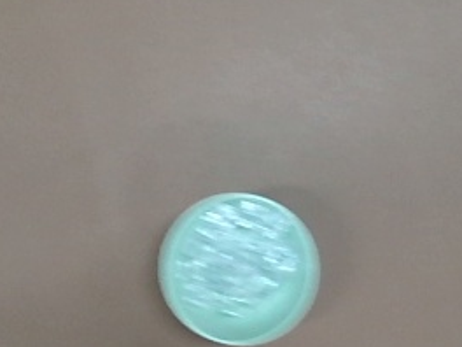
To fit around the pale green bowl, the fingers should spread 14.5 cm.
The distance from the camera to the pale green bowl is 62.9 cm.
